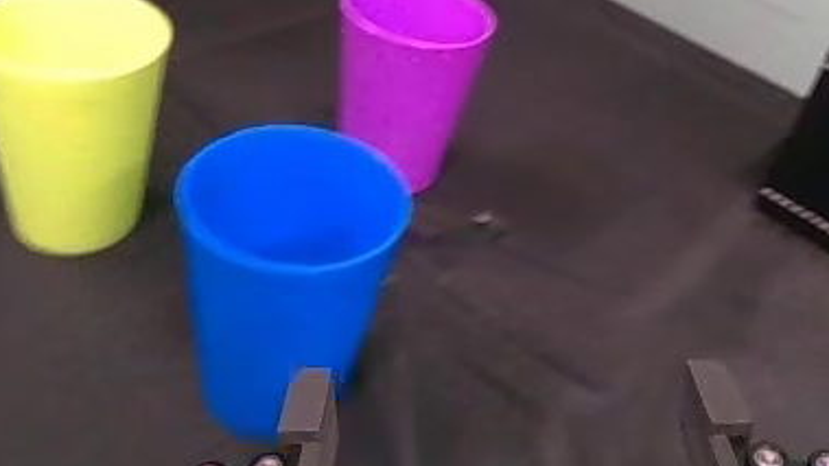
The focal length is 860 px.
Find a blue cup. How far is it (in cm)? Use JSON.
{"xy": [294, 211], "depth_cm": 28.3}
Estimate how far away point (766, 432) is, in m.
0.311
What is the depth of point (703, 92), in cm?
53.0
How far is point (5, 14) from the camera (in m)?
0.294
